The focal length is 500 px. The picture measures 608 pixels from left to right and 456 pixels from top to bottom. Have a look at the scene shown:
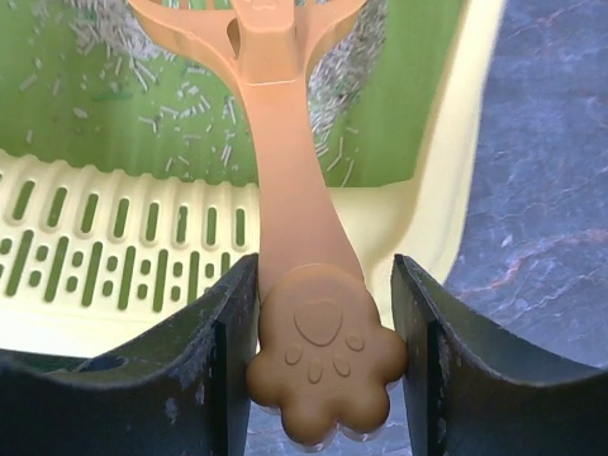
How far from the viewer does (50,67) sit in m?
0.273

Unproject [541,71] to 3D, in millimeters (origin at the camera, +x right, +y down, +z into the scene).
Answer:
(173, -114, 346)

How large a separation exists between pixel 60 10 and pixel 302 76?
0.187m

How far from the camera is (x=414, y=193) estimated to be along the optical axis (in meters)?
0.216

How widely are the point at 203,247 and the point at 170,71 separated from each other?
0.128 metres

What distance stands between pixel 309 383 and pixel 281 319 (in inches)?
0.65

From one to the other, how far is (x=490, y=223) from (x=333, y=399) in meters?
0.261

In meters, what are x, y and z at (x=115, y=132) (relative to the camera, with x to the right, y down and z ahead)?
(-0.105, -0.054, 0.282)

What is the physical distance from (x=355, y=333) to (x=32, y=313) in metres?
0.139

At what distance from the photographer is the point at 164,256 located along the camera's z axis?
20.7cm

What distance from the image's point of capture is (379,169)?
1.013 feet

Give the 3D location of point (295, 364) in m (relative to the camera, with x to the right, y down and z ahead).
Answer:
(-0.002, 0.031, 0.117)

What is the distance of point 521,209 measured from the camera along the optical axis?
0.344 meters

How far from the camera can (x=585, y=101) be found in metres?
0.354

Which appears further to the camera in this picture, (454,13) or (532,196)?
(532,196)

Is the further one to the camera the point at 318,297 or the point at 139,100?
the point at 139,100

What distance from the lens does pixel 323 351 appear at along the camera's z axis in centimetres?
11.8

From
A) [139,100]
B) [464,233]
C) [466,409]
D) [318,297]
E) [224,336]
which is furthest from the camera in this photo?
[464,233]

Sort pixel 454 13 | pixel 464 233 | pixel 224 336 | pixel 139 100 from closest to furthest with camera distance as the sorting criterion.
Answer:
pixel 224 336, pixel 454 13, pixel 139 100, pixel 464 233

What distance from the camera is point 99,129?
28.0 cm

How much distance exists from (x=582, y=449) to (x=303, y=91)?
0.132 m

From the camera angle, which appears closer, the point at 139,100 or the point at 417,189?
the point at 417,189

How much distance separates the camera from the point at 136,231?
0.677ft
